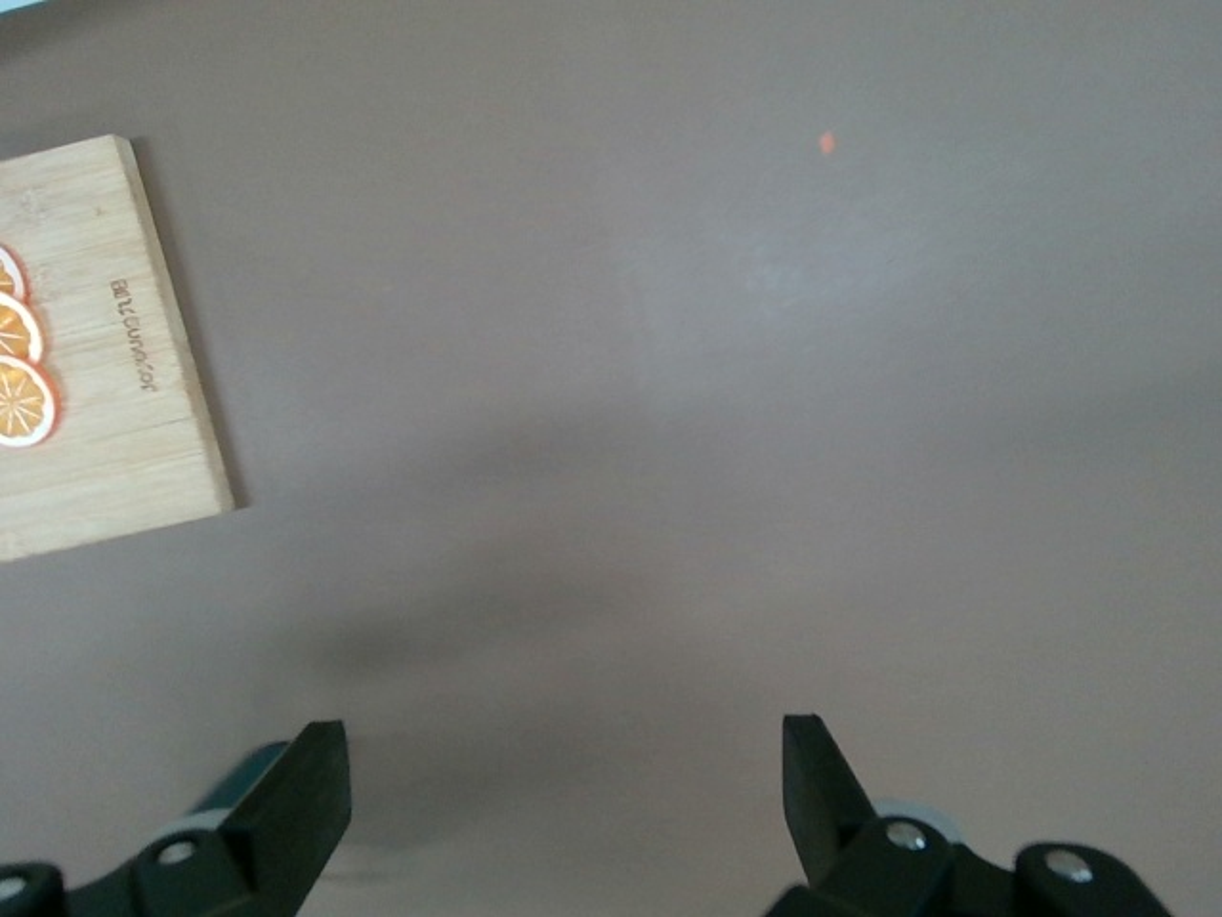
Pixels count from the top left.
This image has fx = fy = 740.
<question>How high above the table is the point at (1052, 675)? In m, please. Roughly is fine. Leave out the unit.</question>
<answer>0.00</answer>
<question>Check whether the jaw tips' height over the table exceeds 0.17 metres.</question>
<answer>yes</answer>
